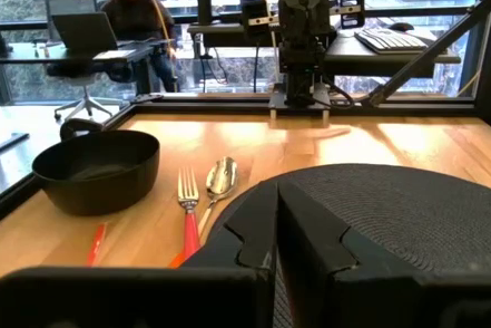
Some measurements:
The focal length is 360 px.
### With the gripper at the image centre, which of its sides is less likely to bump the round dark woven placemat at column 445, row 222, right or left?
Left

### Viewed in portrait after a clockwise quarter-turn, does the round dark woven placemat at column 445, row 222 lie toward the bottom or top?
Bottom

